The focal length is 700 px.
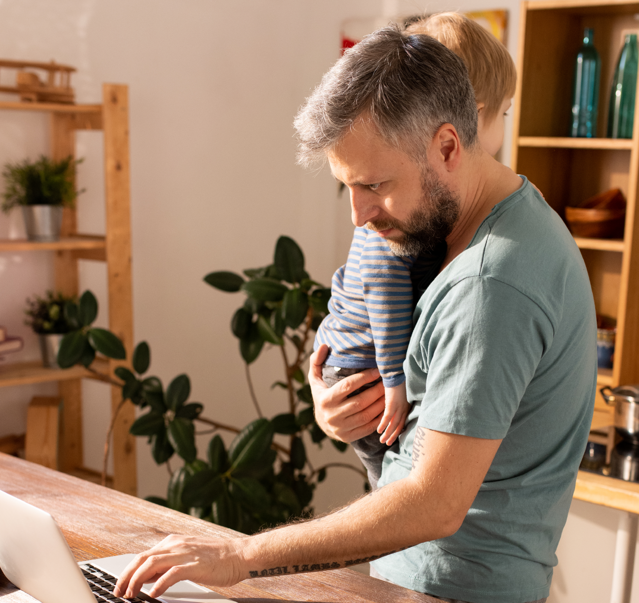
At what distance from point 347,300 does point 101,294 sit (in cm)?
181

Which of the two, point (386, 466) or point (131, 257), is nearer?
point (386, 466)

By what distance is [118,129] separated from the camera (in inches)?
102

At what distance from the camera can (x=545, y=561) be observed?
1.08 metres

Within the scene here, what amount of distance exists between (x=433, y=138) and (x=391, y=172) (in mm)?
73

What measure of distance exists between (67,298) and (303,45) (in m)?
1.67

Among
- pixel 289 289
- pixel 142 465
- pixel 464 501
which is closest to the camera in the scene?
pixel 464 501

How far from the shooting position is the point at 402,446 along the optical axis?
46.2 inches

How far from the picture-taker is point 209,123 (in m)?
3.21

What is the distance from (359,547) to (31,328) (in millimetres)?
2118

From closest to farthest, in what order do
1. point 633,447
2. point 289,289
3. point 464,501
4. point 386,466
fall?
point 464,501 → point 386,466 → point 633,447 → point 289,289

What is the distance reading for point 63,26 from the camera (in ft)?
8.87

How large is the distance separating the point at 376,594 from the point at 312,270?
2.56m

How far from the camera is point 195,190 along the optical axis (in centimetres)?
319

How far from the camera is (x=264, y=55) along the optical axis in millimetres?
3352

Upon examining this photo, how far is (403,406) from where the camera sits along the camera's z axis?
120 centimetres

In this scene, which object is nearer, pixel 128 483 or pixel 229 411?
pixel 128 483

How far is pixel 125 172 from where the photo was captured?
2.62 m

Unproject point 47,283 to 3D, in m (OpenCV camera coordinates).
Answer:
(-1.08, -0.07, 2.79)

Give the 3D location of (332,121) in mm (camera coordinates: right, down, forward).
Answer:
(17, -244, 953)

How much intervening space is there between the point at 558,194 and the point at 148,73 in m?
1.74

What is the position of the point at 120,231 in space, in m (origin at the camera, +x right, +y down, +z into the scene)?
(-0.75, -0.26, 2.65)

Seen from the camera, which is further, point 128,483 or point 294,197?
point 294,197
